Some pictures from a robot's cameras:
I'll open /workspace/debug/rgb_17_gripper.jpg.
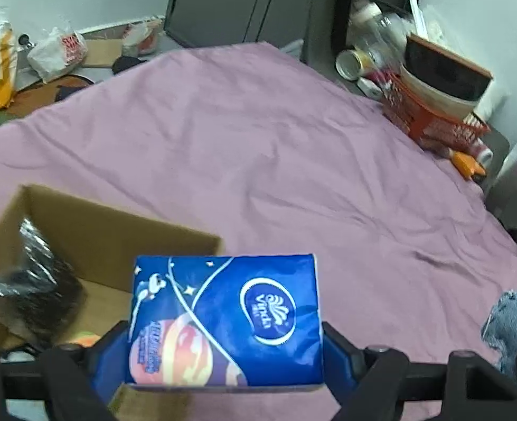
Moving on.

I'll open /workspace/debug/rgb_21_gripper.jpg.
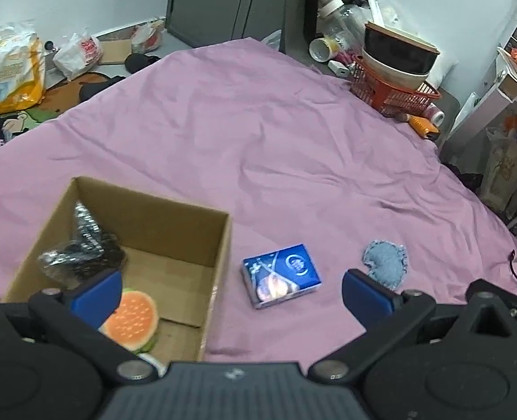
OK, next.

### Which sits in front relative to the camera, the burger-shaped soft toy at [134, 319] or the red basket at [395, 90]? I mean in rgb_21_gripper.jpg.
burger-shaped soft toy

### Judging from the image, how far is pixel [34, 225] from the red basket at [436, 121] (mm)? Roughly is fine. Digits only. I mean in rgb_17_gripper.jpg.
583

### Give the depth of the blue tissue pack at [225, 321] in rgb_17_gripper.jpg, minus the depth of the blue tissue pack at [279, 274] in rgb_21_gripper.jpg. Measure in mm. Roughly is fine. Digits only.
-218

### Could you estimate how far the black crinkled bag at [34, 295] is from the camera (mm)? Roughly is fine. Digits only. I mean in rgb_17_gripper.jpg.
228

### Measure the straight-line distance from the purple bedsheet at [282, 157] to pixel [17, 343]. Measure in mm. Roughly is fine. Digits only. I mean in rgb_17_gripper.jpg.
355

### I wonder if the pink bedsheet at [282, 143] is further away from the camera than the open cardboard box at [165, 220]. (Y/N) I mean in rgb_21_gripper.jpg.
Y

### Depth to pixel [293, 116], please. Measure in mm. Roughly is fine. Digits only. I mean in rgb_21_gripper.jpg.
539

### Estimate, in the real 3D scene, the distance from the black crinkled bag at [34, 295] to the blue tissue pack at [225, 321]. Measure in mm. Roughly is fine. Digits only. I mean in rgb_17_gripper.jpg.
173

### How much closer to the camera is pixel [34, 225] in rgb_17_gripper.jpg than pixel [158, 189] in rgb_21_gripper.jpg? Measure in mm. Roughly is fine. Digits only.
132

